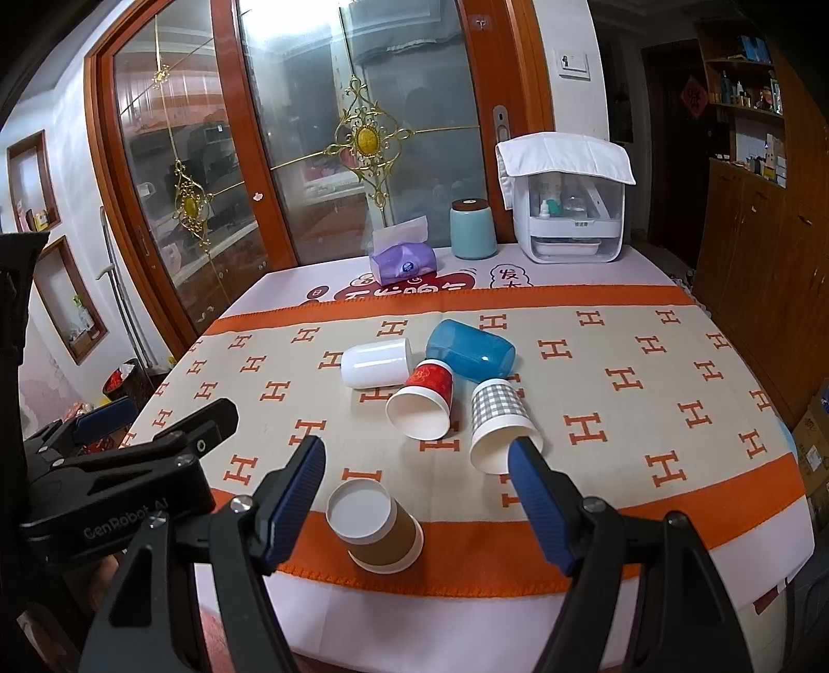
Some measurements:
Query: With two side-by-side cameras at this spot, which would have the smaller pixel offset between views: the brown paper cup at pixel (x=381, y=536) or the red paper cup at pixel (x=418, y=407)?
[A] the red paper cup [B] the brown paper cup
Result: A
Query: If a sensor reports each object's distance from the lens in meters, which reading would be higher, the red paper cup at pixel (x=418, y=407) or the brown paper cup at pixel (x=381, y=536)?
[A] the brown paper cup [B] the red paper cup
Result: B
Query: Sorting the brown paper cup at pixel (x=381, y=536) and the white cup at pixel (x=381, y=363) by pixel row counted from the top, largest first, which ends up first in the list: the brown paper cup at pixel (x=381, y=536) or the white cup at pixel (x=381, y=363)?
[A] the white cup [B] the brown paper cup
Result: B
